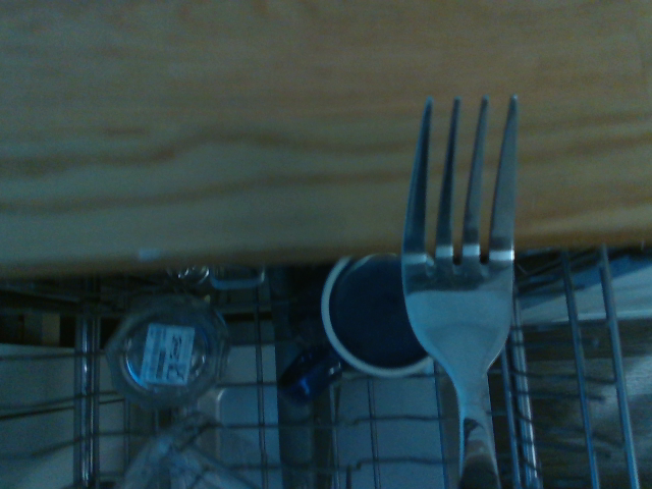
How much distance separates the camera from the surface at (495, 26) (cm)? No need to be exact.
Estimated at 21 cm.
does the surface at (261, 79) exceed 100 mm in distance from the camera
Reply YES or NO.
YES.
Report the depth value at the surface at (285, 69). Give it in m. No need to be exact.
The depth is 0.21 m.
